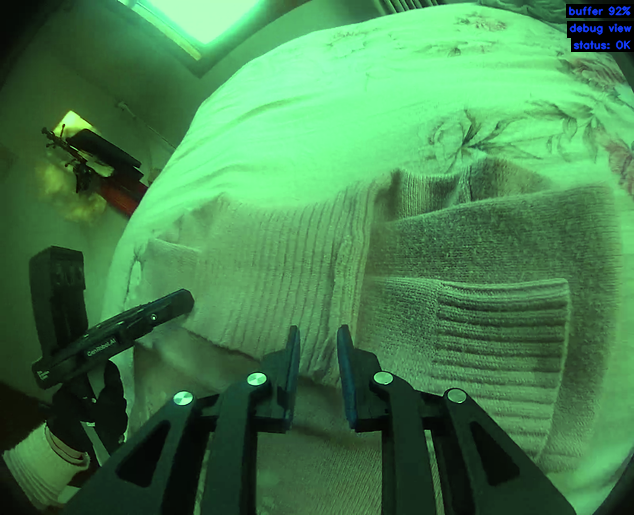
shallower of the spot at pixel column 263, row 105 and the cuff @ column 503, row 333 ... the cuff @ column 503, row 333
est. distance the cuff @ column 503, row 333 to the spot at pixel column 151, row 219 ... 0.530m
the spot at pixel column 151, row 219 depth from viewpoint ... 0.392m
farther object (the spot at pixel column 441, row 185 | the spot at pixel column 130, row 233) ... the spot at pixel column 130, row 233
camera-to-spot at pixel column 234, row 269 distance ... 0.195m
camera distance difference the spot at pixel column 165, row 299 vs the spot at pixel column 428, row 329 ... 0.069m
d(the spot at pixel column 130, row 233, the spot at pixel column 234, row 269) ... 0.467m
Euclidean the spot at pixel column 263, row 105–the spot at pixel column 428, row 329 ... 0.435m
